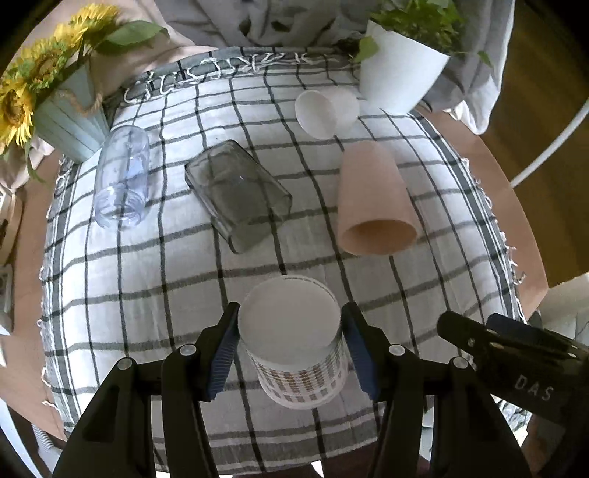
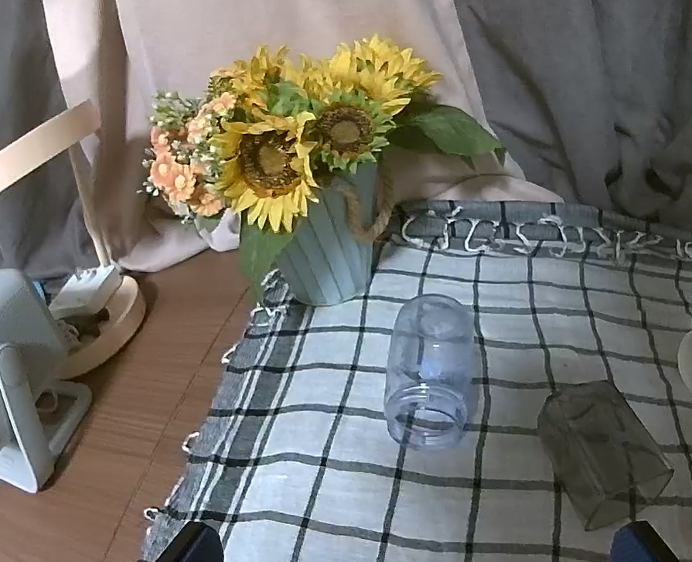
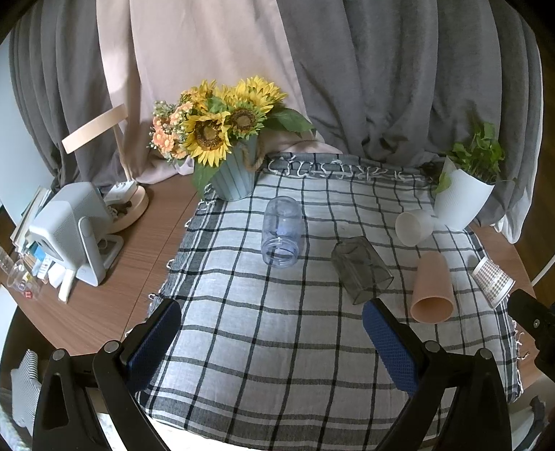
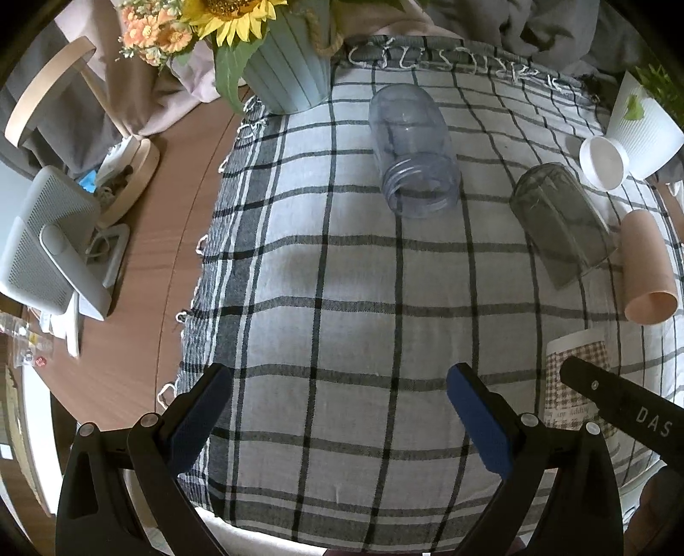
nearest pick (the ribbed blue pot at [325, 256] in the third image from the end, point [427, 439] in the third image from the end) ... point [427, 439] in the third image from the end
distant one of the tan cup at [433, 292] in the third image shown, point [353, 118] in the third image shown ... point [353, 118] in the third image shown
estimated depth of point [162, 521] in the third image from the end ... 33.1 cm
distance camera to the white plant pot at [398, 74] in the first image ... 23.8 cm
